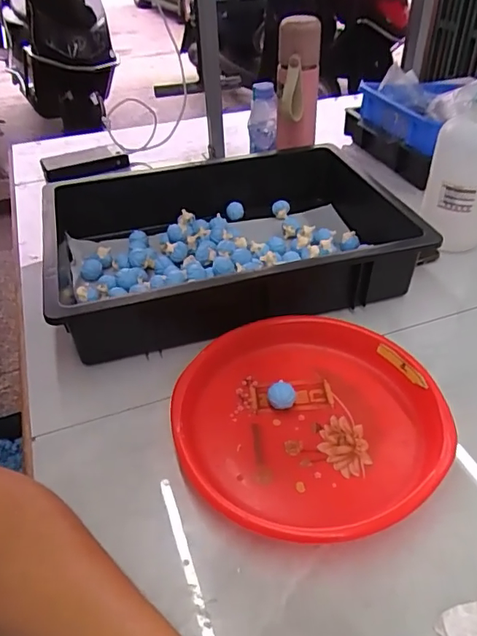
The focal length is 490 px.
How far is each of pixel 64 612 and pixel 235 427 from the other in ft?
0.726

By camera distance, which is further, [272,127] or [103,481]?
[272,127]

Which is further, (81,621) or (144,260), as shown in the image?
(144,260)

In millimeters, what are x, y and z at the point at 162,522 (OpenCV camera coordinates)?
(-64, 173, 415)

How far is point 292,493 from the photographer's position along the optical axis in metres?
0.427

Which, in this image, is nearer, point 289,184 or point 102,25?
point 289,184

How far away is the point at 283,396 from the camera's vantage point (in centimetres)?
48.5

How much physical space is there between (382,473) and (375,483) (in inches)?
0.53

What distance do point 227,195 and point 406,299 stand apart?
12.44 inches

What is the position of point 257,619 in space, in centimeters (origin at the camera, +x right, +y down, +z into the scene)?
(1.4, 22.2, 36.1)

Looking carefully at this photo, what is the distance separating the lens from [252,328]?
0.554m

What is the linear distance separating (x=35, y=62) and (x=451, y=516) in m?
2.604

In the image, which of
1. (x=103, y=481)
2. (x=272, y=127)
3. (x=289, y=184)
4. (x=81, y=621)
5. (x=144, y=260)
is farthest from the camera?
(x=272, y=127)

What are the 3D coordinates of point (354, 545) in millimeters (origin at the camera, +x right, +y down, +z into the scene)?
(93, 182, 393)

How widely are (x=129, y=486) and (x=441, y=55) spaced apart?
2.610m

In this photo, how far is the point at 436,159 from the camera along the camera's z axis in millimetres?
649

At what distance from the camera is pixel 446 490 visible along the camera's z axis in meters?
0.409

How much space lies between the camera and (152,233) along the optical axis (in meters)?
0.732

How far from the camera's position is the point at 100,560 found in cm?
33.2

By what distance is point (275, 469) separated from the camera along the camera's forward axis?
447 millimetres

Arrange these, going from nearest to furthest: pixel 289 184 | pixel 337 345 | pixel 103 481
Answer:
1. pixel 103 481
2. pixel 337 345
3. pixel 289 184

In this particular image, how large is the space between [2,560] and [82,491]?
11.7cm

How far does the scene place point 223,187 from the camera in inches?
29.78
